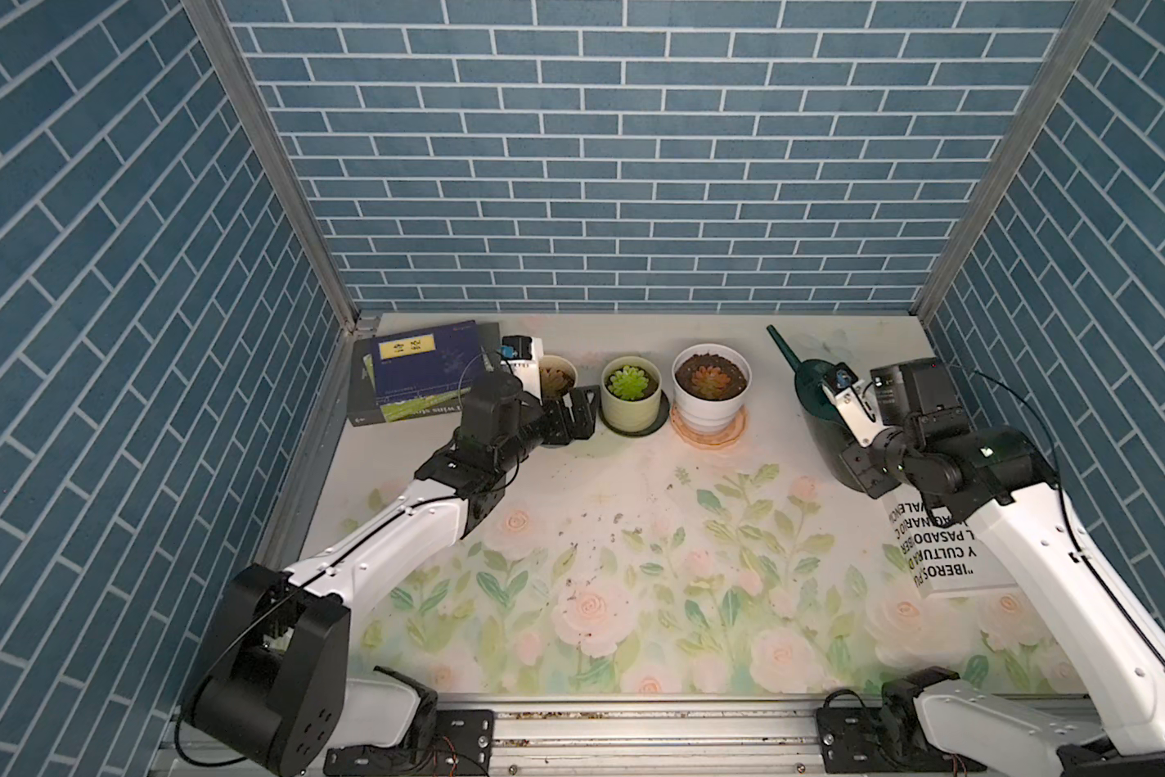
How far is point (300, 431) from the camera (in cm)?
110.1
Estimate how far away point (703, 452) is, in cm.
103.2
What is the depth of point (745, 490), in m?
0.985
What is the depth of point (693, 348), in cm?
102.3
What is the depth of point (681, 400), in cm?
98.0
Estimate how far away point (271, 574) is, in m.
0.453
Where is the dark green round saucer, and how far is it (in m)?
(663, 416), 1.061 m
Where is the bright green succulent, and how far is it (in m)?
(629, 381), 1.007 m
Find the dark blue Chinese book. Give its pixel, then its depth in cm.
(411, 364), 105.0 cm
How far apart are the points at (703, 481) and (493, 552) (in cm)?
35.4
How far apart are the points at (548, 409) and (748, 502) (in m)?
0.403
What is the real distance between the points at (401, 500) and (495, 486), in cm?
10.4
